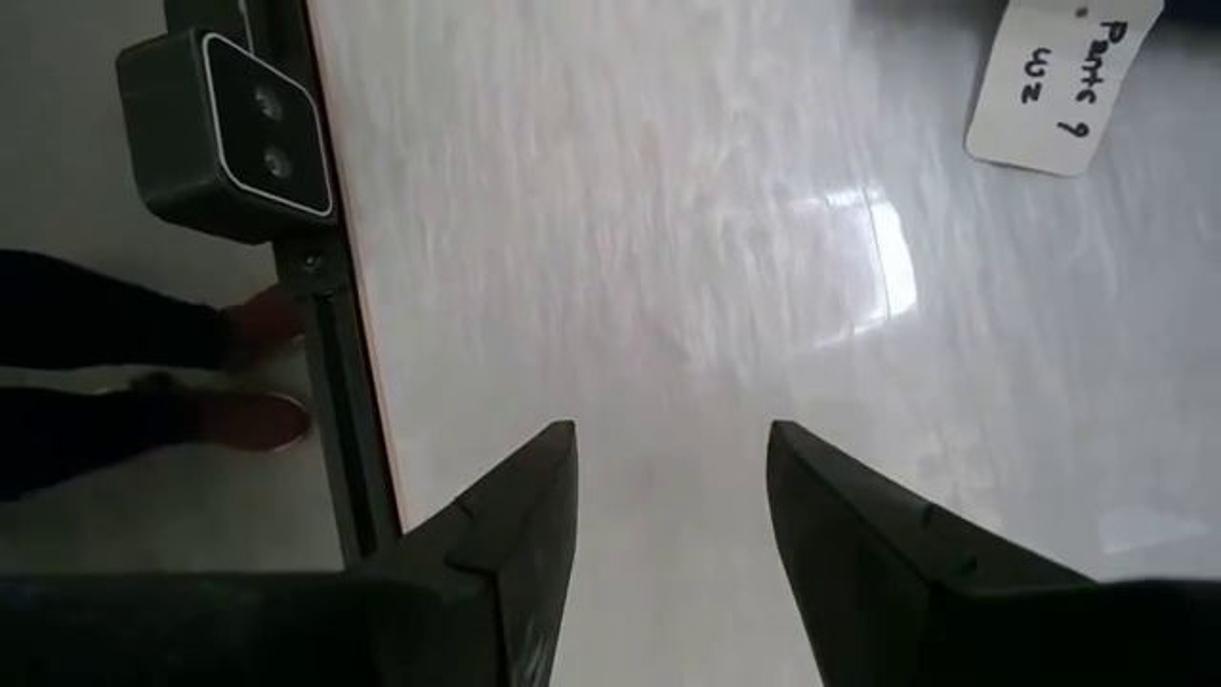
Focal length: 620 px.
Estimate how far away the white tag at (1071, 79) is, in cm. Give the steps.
True span ~ 3.7 cm
Edges: (990, 56), (1117, 93)
Span in pixels = sqrt((1117 - 990)**2 + (93 - 56)**2) = 132 px
Depth = focal length * true span / span in pixels = 620 * 3.7 / 132 = 17.4 cm
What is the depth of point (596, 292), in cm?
20.3
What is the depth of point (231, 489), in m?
1.243
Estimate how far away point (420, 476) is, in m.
0.206
